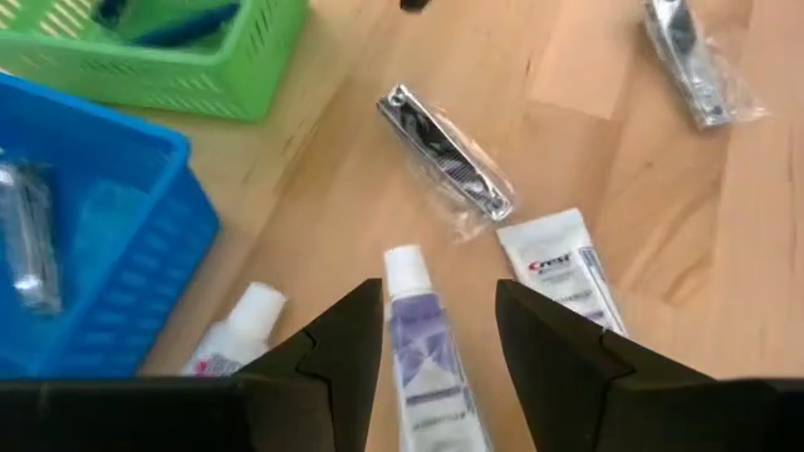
Q: Would a person carrying the white tube @ (548, 246) over to the green tray @ (216, 77) have to move it toward the right or the left side of the photo?
A: left
Q: Judging by the picture, is the blue tray @ (135, 219) right of the gripper or left of it?
A: left
Q: In the photo, compared with the green tray @ (216, 77), is the white tube @ (548, 246) down or up?
A: down
